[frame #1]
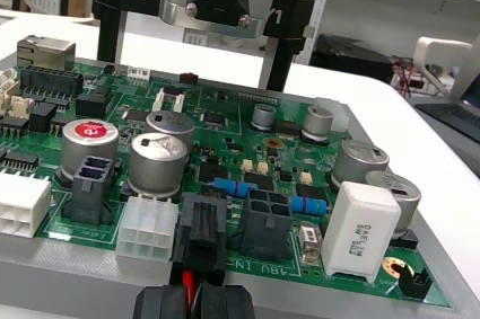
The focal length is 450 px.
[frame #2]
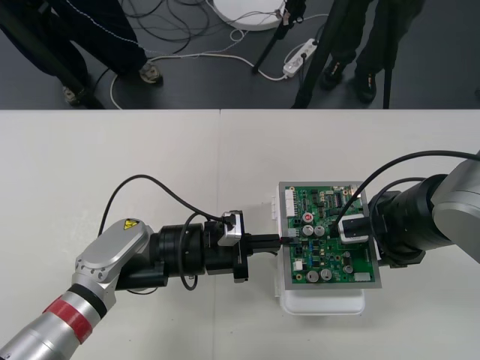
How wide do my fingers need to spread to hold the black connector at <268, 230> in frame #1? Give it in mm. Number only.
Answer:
14
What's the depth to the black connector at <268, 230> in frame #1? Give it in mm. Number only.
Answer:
119
